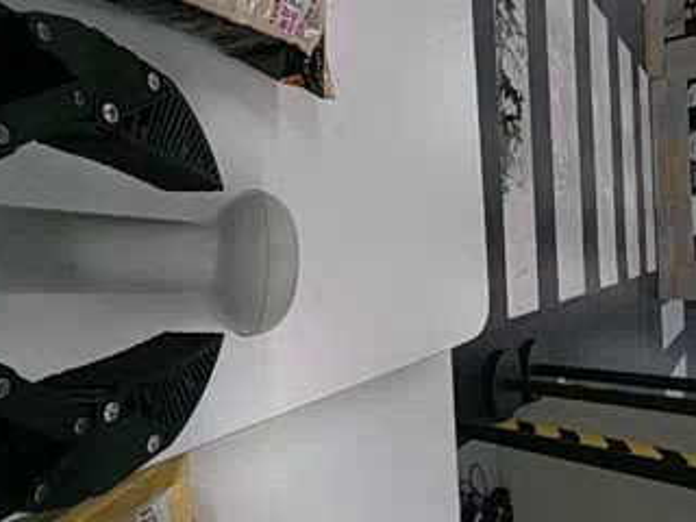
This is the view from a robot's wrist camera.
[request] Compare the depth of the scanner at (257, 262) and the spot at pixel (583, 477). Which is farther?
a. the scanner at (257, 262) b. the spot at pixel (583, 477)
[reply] b
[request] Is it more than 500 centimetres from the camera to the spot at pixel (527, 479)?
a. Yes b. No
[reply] b
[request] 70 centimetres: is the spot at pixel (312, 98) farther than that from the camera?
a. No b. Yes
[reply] a
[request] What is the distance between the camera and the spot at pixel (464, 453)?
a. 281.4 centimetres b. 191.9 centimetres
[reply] b
